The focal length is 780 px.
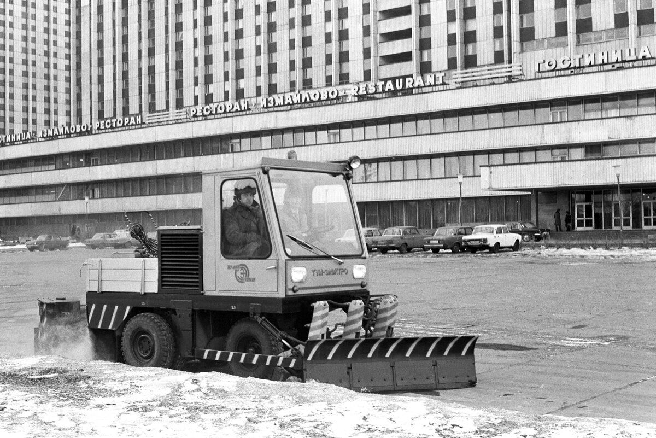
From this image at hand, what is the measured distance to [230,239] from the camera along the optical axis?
8711 millimetres

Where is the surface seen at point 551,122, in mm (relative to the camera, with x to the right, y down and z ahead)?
(16266, -6991, 56656)

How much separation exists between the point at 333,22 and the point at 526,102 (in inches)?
1094

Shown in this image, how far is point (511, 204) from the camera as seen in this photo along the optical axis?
59656mm

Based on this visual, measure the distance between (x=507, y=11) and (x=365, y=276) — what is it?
210 feet

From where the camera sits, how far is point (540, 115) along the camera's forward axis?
57.6 meters

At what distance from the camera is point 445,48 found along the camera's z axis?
71000 mm

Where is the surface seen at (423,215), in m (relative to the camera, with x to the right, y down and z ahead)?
(7.95, -0.32, 64.62)

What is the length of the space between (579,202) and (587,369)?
4886 centimetres

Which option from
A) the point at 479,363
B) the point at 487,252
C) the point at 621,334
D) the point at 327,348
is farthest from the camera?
the point at 487,252

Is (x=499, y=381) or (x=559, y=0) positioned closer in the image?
(x=499, y=381)

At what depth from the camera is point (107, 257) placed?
10.5 m

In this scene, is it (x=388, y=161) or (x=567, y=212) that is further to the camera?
(x=388, y=161)

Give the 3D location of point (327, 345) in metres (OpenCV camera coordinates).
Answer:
(0.00, 1.29, 7.94)

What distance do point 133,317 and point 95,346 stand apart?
1.04m

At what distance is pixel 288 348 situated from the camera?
327 inches

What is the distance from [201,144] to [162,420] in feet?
232

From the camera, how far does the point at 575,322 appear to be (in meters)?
14.1

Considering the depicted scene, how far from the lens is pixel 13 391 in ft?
24.9

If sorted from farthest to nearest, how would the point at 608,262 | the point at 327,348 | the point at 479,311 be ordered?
1. the point at 608,262
2. the point at 479,311
3. the point at 327,348

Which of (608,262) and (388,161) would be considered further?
(388,161)

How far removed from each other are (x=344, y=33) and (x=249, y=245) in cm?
7295

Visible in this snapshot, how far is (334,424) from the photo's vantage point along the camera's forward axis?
6.23m
